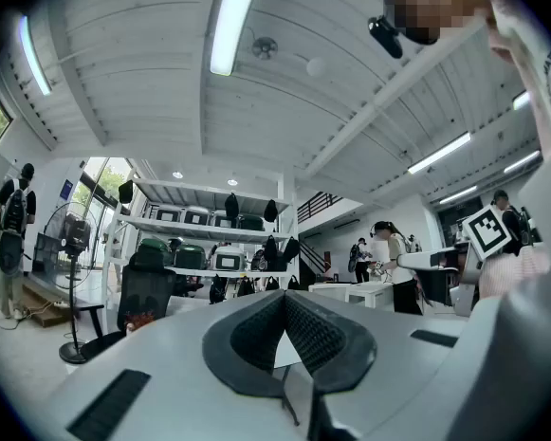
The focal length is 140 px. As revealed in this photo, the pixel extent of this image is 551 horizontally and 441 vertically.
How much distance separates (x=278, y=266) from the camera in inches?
64.47

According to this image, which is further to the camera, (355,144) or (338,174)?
(338,174)

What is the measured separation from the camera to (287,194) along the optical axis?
2.286 meters

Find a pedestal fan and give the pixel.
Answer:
(72, 234)

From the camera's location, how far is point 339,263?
472.5 centimetres

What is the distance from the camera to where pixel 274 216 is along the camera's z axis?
1.557m

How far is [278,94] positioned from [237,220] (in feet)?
5.119

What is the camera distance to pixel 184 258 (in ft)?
4.116

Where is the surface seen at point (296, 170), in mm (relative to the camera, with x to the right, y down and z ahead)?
(390, -951, 2605)

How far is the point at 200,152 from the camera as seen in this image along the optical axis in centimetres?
197.0

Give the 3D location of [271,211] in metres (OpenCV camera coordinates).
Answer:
(-0.041, -0.092, 1.533)

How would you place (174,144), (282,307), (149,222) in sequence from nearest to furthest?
(282,307), (149,222), (174,144)

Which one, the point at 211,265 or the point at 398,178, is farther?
the point at 398,178

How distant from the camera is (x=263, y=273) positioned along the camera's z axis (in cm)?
135.8

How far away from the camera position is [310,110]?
5.061 feet

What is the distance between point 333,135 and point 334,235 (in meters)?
4.120

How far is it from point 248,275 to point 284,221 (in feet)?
3.316

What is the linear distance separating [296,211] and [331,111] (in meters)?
1.396
